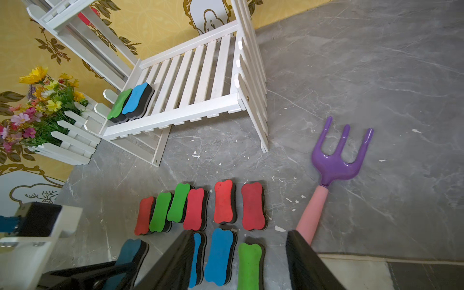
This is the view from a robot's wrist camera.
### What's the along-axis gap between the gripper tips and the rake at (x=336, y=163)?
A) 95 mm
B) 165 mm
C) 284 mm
B

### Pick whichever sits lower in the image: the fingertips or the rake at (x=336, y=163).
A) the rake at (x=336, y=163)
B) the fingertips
B

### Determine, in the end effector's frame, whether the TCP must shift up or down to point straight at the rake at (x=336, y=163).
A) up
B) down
B

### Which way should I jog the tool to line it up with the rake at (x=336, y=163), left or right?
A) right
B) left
A

